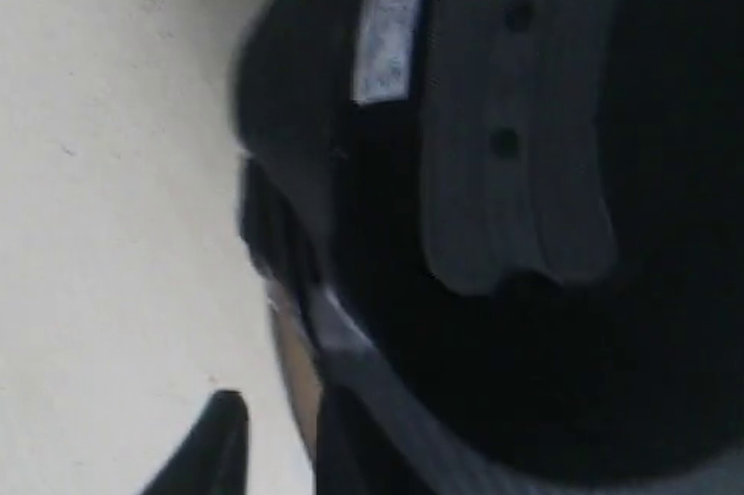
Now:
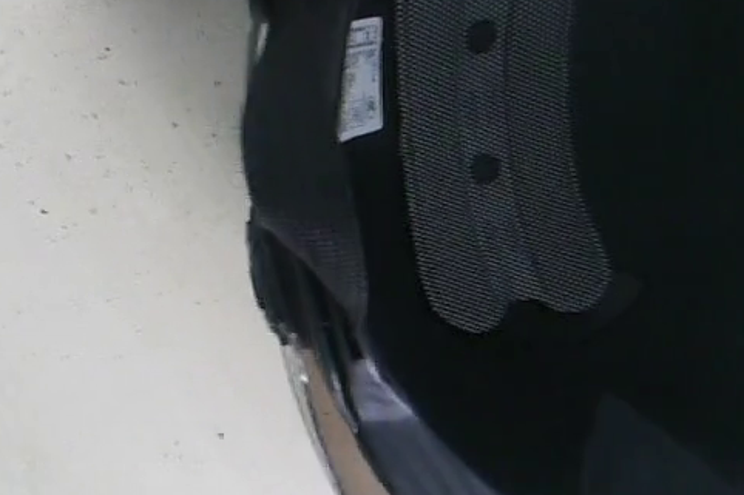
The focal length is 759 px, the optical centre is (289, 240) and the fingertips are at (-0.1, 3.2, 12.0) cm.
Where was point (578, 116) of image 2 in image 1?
[604, 105]
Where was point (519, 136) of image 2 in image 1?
[542, 117]
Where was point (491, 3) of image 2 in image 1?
out of view
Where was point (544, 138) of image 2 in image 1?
[567, 121]
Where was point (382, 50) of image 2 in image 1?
[415, 20]
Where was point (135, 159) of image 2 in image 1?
[164, 109]
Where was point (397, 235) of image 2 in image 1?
[408, 198]
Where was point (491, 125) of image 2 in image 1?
[517, 103]
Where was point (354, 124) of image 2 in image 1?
[377, 87]
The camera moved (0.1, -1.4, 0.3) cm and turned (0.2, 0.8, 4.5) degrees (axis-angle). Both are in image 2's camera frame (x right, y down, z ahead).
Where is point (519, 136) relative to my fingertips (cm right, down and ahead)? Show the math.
Match in image 1: (542, 117)
Lens distortion: small
Corrected for the turn = (542, 117) rotated by (-0.2, -0.8, -4.5) degrees = (520, 101)
Parallax in y = 101 - 136 = -35 px
Pixels from centre = 101 - 240 = -139 px
Depth = (focal length * move down - pixels from centre * move ahead) / parallax = (759 * (-1.4) - (-139) * 0.3) / (-35) = (-1062.6 - (-41.7)) / (-35) = -1020.9 / (-35) = 29.2 cm
Right of the camera = (x - centre x) * depth / focal length = (519 - 289) * 29.2 / 759 = 8.8 cm
Down from the camera = (y - centre y) * depth / focal length = (136 - 240) * 29.2 / 759 = -4.0 cm
Offset = (right, down, depth) - fingertips = (8.8, -4.0, 29.2) - (-0.1, 3.2, 12.0) = (8.9, -7.2, 17.2) cm
Between the fingers? no
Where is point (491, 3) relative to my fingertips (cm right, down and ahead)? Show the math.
Match in image 1: out of view, so can't triangulate
Estimated depth ~ 28.2 cm
Right of the camera = (x - centre x) * depth / focal length = (491 - 289) * 28.2 / 759 = 7.5 cm
Down from the camera = (y - centre y) * depth / focal length = (3 - 240) * 28.2 / 759 = -8.8 cm
Offset = (right, down, depth) - fingertips = (7.5, -8.8, 28.2) - (-0.1, 3.2, 12.0) = (7.6, -12.0, 16.2) cm
Between the fingers? no
